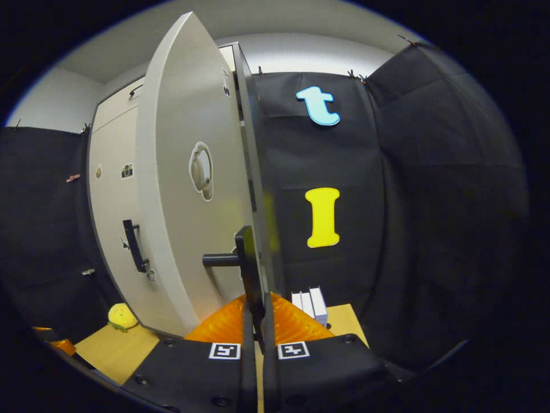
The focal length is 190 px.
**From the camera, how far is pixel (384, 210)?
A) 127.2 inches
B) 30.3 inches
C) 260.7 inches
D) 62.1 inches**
B

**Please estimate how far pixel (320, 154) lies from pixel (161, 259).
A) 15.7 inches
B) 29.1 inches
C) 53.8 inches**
B

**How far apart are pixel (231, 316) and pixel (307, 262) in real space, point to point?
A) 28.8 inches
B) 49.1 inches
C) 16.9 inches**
A

